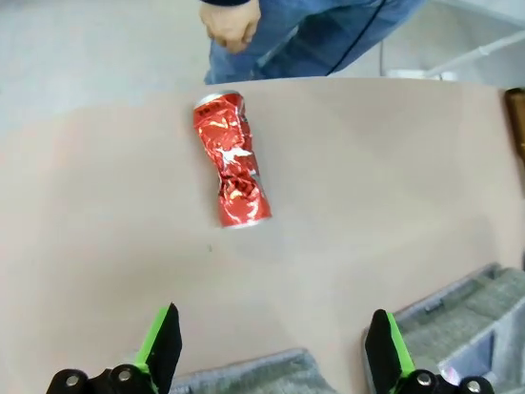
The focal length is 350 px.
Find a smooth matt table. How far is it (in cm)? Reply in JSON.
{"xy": [374, 209], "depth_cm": 39.9}
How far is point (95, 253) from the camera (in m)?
0.334
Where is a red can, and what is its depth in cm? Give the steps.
Pixel: (232, 160)
Edges: (214, 94), (246, 225)
Size in pixels = √((246 − 214)² + (225 − 94)²) = 135 px
Actual size ≈ 12.8 cm
Depth = focal length × actual size / size in pixels = 350 × 12.8 / 135 = 33.2 cm
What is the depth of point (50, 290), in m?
0.324
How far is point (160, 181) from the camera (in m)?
0.346
